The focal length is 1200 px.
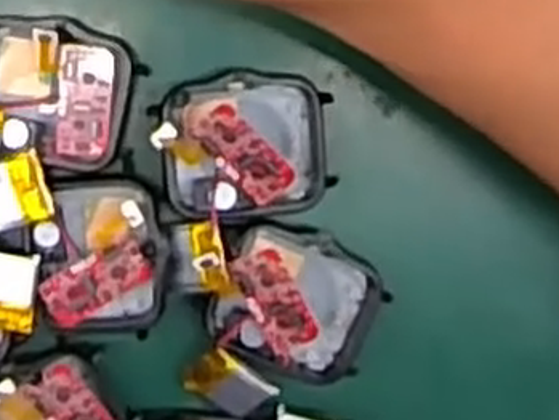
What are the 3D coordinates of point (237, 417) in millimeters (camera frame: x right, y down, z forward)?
(-12, 58, 336)

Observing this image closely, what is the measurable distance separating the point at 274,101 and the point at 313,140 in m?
0.015

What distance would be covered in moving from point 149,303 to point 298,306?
4.1cm

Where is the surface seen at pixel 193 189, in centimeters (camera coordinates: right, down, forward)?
(-2.4, -0.5, 32.7)

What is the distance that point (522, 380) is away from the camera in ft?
1.152

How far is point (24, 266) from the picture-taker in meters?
0.319

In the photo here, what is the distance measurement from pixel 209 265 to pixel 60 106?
5.9 cm

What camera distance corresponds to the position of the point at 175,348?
339mm

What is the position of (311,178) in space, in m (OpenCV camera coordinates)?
(0.008, -0.008, 0.329)

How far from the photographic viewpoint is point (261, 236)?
0.332 m

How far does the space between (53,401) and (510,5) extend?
158 millimetres

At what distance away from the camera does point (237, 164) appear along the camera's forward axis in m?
0.320

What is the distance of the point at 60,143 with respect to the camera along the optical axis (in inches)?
12.66

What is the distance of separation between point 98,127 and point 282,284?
65 millimetres

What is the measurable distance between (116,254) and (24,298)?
28mm

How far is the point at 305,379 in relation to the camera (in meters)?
0.334

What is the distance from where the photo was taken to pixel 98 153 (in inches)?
12.64

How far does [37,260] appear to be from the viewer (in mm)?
319
